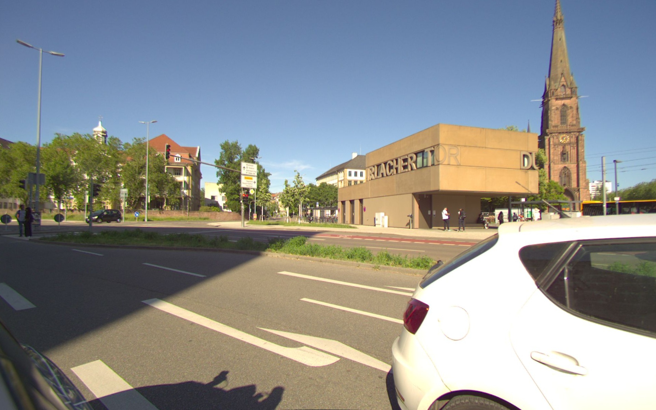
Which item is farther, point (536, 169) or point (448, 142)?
point (536, 169)

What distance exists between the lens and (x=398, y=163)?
97.5 feet

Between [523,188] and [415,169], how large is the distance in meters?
8.28

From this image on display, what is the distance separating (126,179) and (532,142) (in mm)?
76784

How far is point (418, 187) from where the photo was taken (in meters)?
26.7

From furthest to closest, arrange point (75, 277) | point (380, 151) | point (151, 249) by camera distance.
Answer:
1. point (380, 151)
2. point (151, 249)
3. point (75, 277)

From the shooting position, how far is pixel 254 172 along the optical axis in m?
33.3

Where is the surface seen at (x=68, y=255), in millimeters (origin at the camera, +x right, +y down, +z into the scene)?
(-8597, 1684, 11531)

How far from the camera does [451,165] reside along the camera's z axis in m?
24.5

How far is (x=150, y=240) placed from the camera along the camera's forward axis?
16110 mm

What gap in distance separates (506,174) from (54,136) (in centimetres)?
8912

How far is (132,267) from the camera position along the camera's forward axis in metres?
8.81

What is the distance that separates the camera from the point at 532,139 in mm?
26627

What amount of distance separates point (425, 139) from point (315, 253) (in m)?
18.9

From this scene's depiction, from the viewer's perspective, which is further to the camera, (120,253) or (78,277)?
(120,253)

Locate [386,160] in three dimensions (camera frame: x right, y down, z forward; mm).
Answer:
(5972, -3967, 31853)

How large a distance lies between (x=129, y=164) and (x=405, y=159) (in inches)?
2835

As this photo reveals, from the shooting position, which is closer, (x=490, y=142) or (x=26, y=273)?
(x=26, y=273)

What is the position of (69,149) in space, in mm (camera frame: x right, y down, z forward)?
(-54985, -11563, 73899)

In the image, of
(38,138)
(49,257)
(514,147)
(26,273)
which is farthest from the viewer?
(514,147)

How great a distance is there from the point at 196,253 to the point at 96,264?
9.40ft

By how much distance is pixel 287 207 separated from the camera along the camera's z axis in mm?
43765

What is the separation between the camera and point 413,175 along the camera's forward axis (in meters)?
27.4
